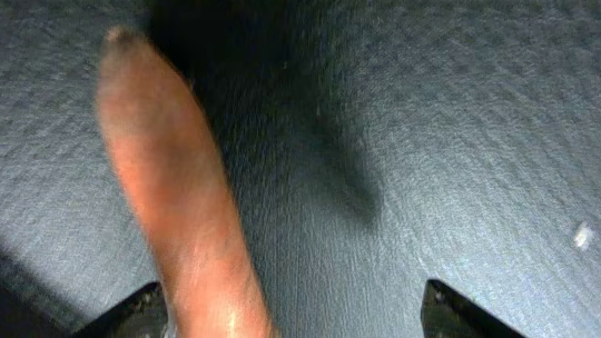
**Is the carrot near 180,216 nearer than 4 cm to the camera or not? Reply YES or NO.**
NO

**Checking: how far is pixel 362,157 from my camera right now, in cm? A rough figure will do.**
around 10 cm

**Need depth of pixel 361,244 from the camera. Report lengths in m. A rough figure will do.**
around 0.11 m

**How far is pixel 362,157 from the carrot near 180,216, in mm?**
around 48 mm

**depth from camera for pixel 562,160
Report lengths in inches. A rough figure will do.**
around 4 in

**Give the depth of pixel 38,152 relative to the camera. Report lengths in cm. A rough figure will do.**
around 9 cm

